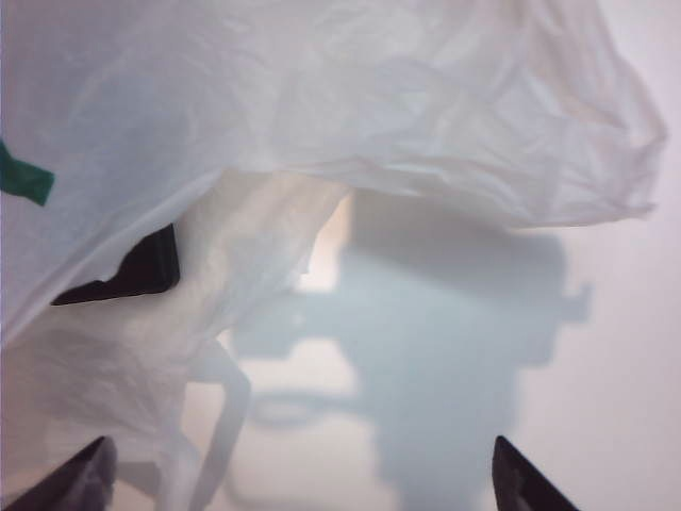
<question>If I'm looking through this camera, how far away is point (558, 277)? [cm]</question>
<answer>Around 25.0 cm.</answer>
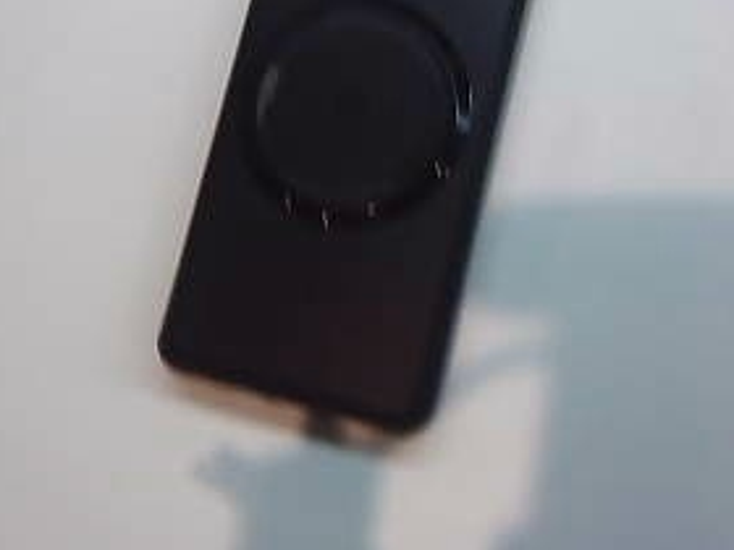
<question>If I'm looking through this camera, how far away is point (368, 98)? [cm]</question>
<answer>Around 29.1 cm.</answer>
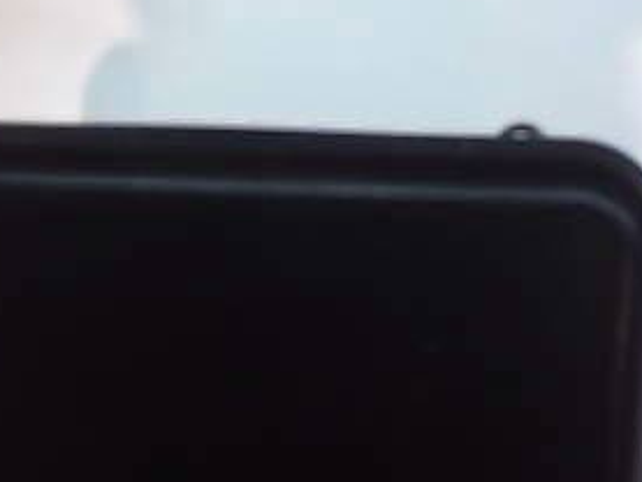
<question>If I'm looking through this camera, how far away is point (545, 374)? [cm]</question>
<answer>Around 7.9 cm.</answer>
